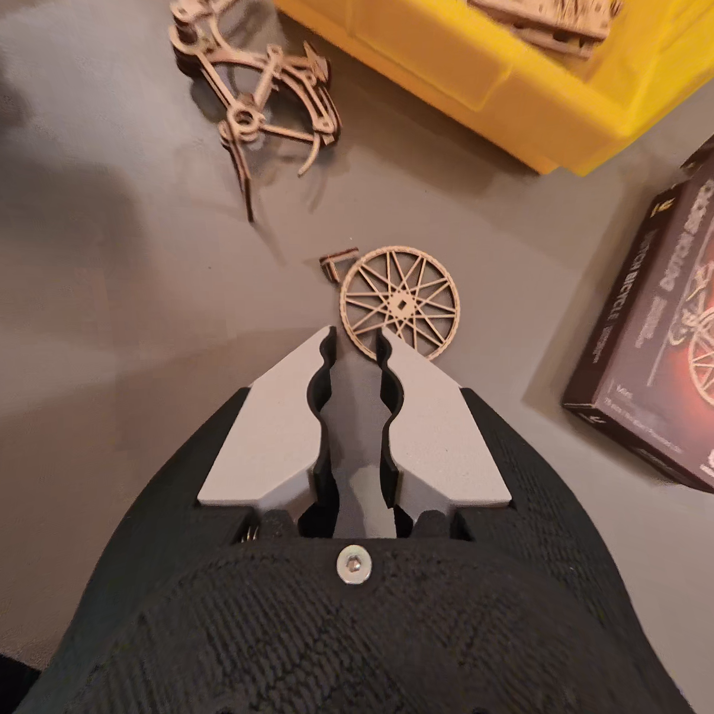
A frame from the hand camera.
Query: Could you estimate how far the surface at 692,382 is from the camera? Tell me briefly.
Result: Estimated at 6.4 inches.
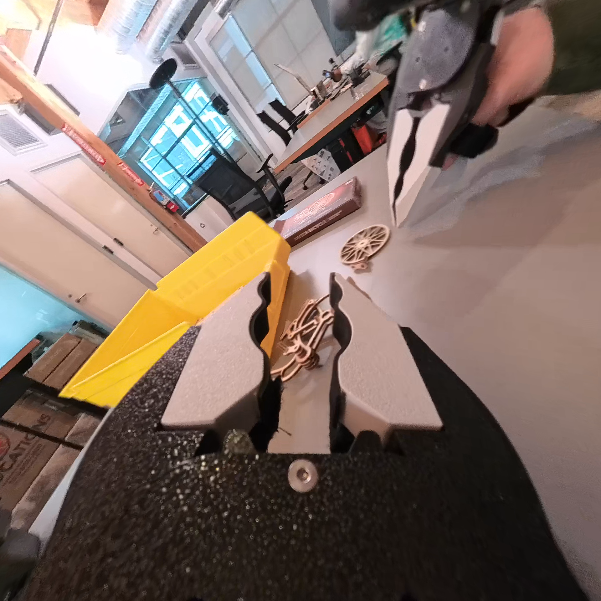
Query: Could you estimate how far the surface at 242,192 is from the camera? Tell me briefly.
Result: Estimated at 81.6 inches.
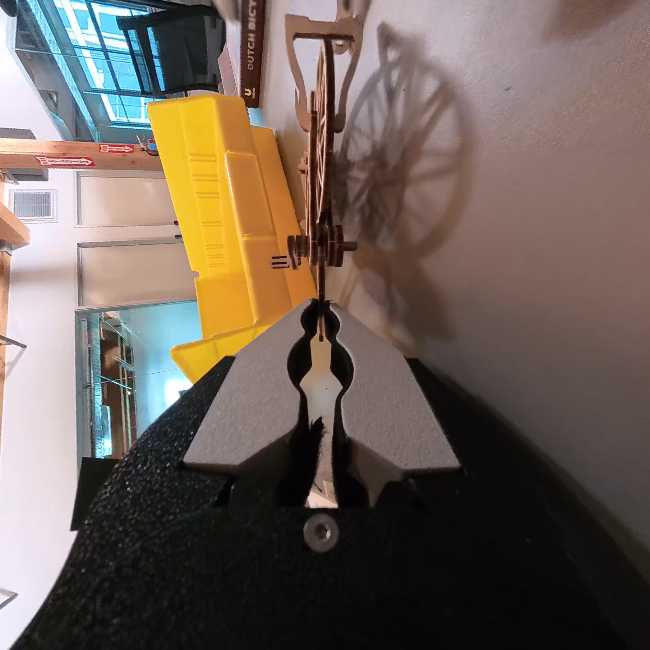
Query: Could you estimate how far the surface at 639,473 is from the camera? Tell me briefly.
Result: Estimated at 2.2 inches.
